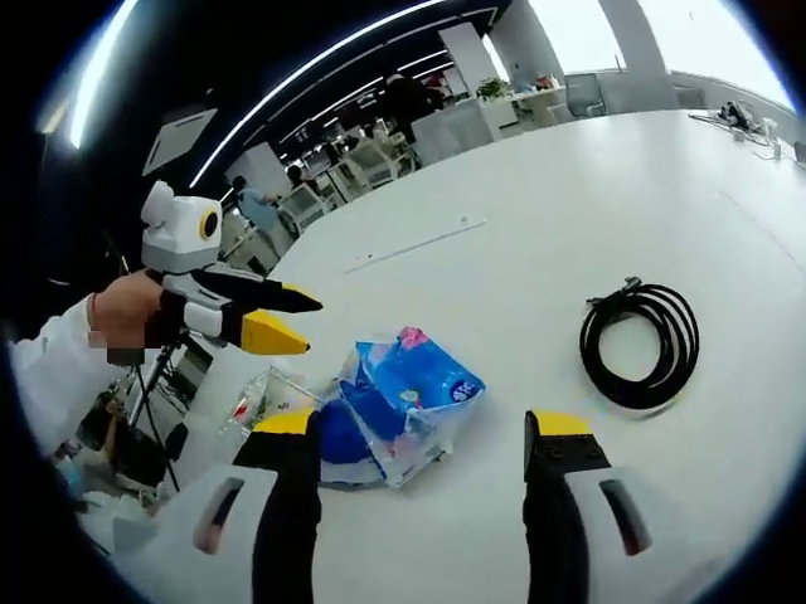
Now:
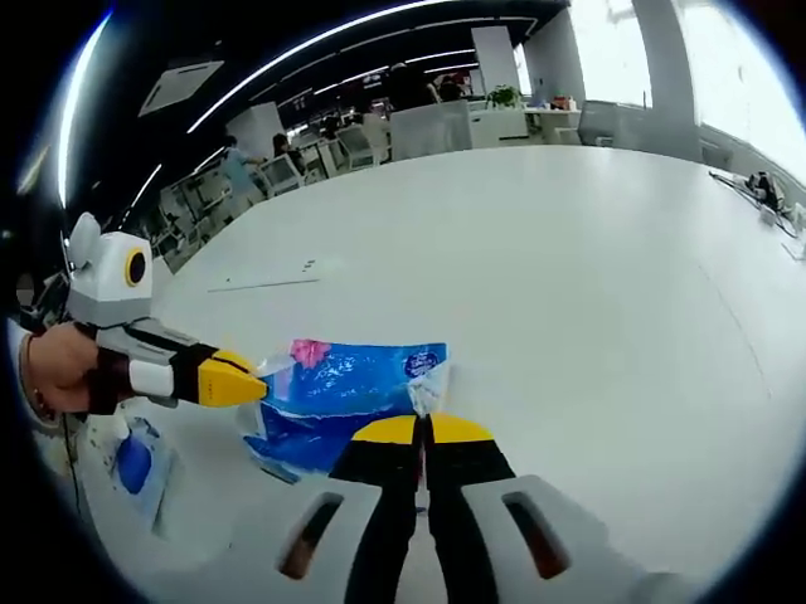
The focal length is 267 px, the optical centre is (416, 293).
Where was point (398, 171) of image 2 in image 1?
[464, 163]
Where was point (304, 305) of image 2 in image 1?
[493, 235]
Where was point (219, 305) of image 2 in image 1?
[384, 269]
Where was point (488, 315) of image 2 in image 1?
[609, 209]
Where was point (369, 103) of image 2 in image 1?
[369, 122]
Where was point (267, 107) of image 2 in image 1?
[261, 148]
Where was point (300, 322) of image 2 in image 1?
[503, 242]
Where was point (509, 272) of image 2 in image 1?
[604, 193]
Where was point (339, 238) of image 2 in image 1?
[472, 203]
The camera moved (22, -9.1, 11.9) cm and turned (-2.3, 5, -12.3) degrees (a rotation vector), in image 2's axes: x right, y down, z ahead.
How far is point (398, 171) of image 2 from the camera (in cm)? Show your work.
In image 1: (464, 163)
Lens distortion: too large to triangulate
Depth ≈ 63.8 cm
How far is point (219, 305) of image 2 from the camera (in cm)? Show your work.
In image 1: (384, 269)
Lens distortion: too large to triangulate
Depth ≈ 32.7 cm
